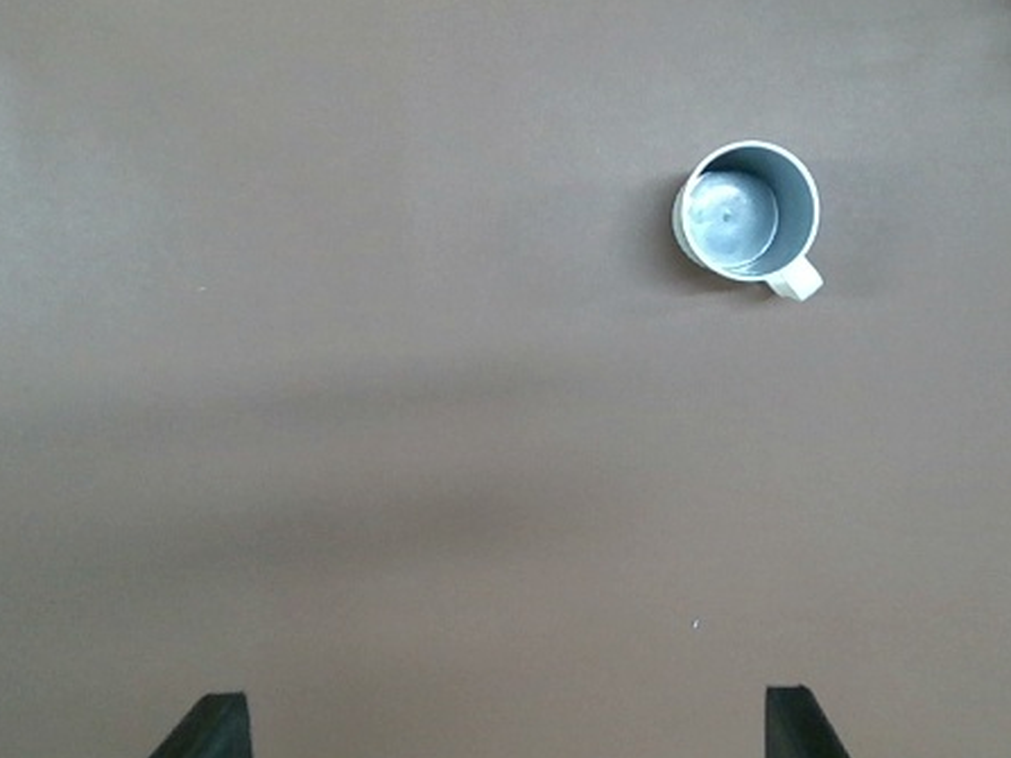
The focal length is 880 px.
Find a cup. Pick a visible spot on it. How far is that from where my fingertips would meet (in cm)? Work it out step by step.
Where the fingertips would meet: pixel (511, 702), depth ≈ 16.4 cm
Cup: pixel (747, 209), depth ≈ 61.3 cm
Ahead = object depth − fingertip depth = 61.3 − 16.4 = 44.9 cm
Right of the fingertips ≈ 13.6 cm
Down from the fingertips ≈ -18.2 cm
Straight-line distance = √(ahead² + right² + down²) = √(44.9² + 13.6² + (-18.2)²) = 50.3 cm
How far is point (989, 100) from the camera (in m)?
0.598
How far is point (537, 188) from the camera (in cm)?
61.7
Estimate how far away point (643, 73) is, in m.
0.602
